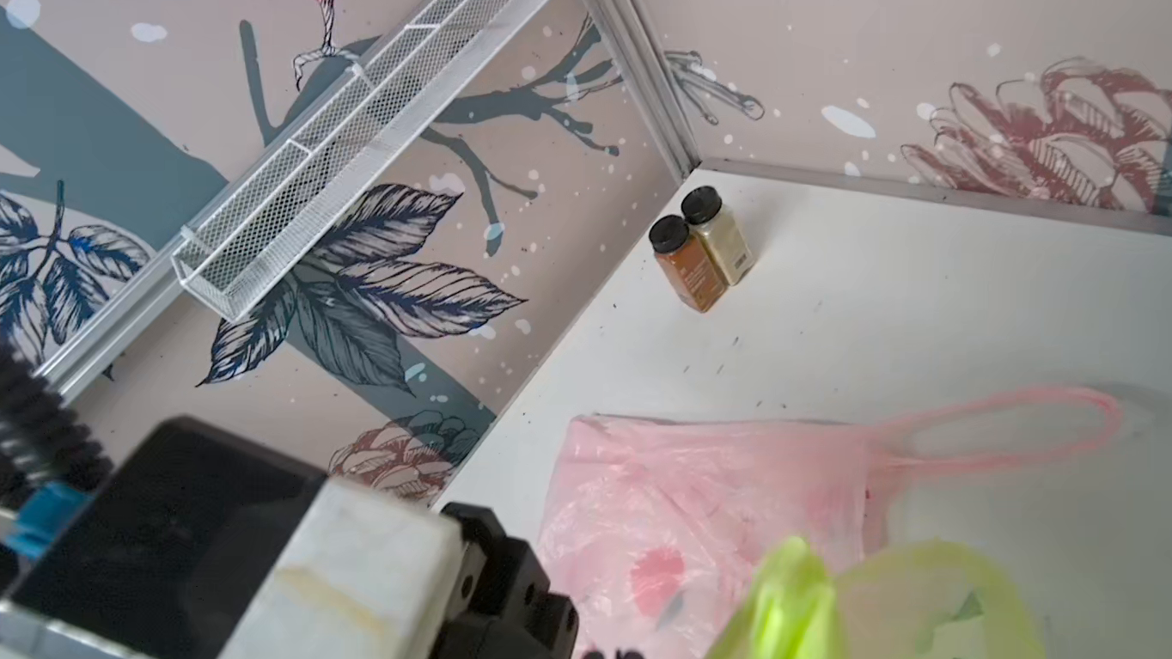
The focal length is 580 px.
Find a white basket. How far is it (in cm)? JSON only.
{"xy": [257, 229], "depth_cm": 53.3}
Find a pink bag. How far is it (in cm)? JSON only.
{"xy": [675, 504], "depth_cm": 54.8}
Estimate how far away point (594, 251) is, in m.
0.85
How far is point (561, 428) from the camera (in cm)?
68.9
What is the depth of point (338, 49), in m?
0.58
